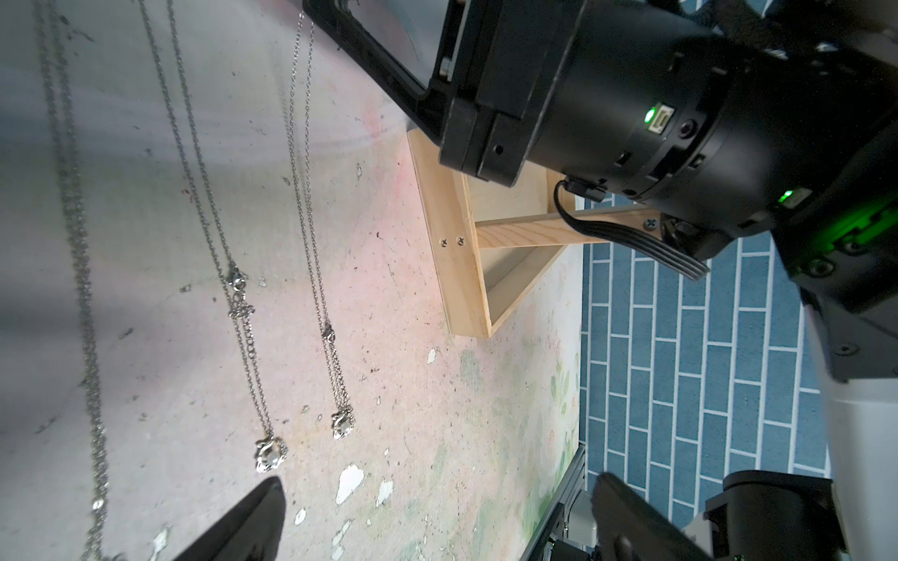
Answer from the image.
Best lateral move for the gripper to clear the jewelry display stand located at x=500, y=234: left.
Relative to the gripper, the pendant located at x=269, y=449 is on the left.
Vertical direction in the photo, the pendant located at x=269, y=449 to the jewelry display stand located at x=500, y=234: up.
